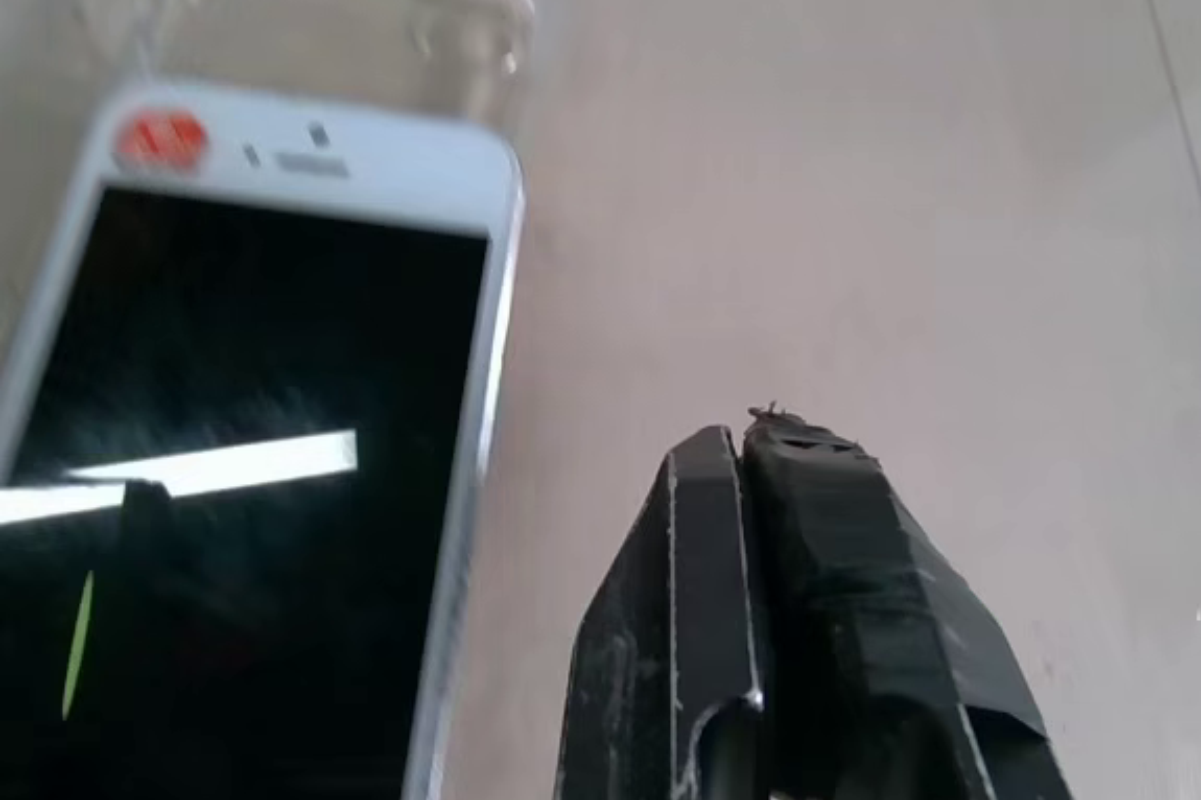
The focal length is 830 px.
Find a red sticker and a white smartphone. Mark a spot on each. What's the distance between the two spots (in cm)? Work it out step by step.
Red sticker: pixel (155, 136), depth: about 12.1 cm
White smartphone: pixel (247, 387), depth: about 11.5 cm
Offset across the image: about 4.1 cm
Depth offset = 12.1 - 11.5 = 0.6 cm
Straight-line distance = sqrt(offset across the image^2 + depth offset^2) = sqrt(4.1^2 + 0.6^2) = 4.1 cm
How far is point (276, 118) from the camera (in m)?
0.125
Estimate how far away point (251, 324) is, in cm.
11.8
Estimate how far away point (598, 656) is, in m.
0.062
